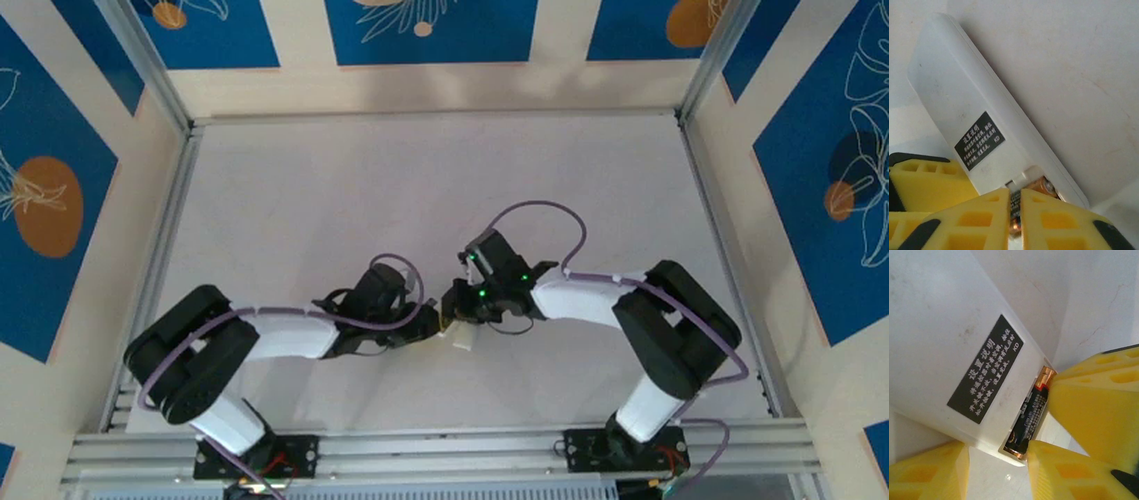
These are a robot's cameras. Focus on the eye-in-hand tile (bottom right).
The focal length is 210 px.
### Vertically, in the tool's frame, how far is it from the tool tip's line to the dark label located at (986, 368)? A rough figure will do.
4 cm up.

